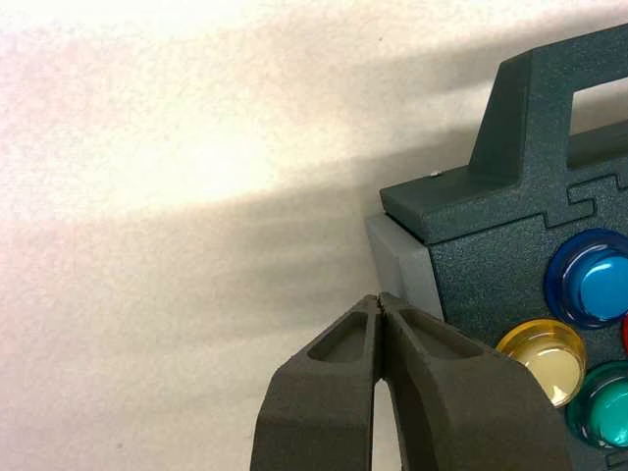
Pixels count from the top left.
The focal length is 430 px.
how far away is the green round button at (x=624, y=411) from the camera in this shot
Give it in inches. The camera sees the green round button at (x=624, y=411) at a depth of 4.9 in.
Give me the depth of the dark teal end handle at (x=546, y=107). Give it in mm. From where the picture was taken, the dark teal end handle at (x=546, y=107) is about 115 mm away.
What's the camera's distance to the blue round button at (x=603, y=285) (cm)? In camera coordinates, the blue round button at (x=603, y=285) has a depth of 11.6 cm.
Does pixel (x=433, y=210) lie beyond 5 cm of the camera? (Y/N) Y
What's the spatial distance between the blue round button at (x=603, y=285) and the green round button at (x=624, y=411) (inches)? The blue round button at (x=603, y=285) and the green round button at (x=624, y=411) sit about 1.8 in from each other.
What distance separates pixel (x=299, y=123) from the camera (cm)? The range from the camera to pixel (x=299, y=123) is 18.7 cm.
